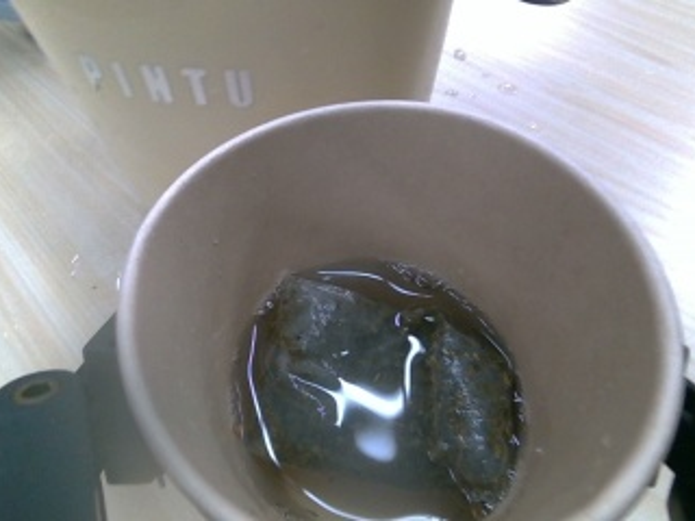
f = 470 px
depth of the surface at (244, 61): 115 mm
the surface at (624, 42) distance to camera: 302 mm
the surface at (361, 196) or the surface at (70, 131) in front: The surface at (361, 196)
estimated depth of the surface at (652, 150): 249 mm
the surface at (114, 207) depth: 221 mm
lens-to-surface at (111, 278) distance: 199 mm
